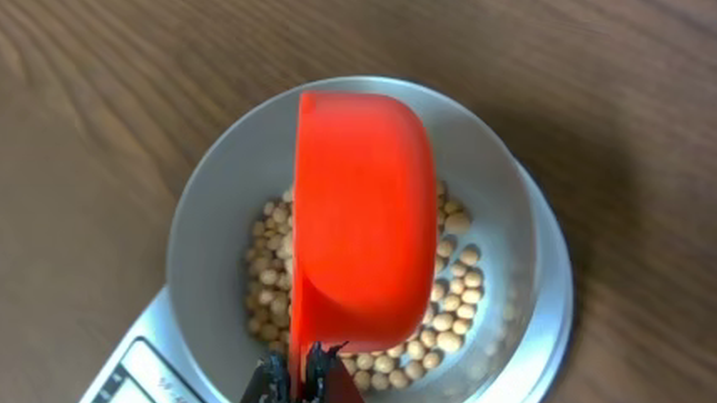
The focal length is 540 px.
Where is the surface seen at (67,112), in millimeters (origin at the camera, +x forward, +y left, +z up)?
(320, 182, 56)

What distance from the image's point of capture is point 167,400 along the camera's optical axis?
0.231 m

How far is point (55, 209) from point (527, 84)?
265 mm

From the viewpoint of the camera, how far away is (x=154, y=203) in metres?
0.287

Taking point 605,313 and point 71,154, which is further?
point 71,154

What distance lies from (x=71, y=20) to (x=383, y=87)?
0.269 meters

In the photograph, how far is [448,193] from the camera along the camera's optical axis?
0.210m

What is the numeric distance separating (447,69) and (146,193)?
0.566 ft

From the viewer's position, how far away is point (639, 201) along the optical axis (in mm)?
242

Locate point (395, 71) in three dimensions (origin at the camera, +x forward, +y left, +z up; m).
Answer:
(0.283, -0.018, 0.067)

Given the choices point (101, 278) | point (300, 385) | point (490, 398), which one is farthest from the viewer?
point (101, 278)

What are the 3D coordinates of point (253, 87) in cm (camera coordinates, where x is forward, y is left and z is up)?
(29.7, 5.9, 6.3)

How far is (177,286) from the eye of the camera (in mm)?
181

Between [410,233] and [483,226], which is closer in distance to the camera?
[410,233]

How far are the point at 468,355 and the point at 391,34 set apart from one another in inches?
6.89

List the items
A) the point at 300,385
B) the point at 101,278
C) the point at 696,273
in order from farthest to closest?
the point at 101,278 > the point at 696,273 > the point at 300,385

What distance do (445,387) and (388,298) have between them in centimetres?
8.6

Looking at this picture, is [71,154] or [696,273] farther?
[71,154]

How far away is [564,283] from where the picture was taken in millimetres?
203

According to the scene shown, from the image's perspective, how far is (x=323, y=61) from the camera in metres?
0.294

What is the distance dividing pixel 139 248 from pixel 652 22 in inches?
10.71

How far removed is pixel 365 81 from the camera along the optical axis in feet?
0.617

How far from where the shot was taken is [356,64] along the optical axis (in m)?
0.289
